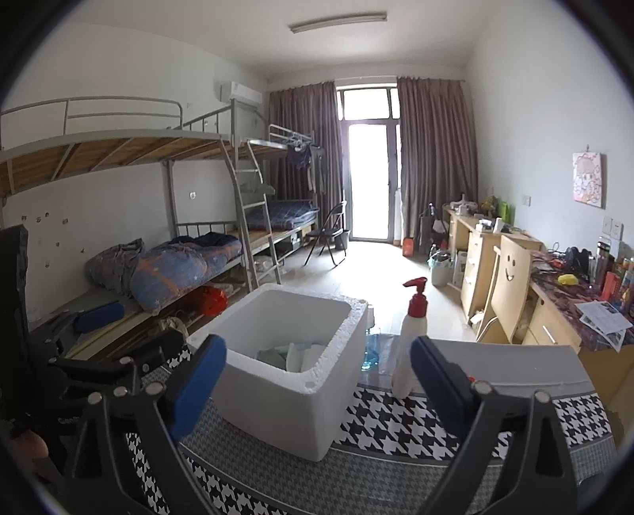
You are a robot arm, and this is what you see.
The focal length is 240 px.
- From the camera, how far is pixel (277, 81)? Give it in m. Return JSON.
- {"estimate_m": 3.247}
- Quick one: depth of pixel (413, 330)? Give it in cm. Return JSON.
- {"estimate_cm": 29.9}
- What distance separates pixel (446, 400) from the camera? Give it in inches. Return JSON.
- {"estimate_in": 2.8}
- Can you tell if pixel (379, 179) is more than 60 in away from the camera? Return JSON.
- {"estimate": true}
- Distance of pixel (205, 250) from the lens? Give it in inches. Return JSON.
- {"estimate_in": 67.5}
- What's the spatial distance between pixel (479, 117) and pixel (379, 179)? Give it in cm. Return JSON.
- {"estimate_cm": 188.7}
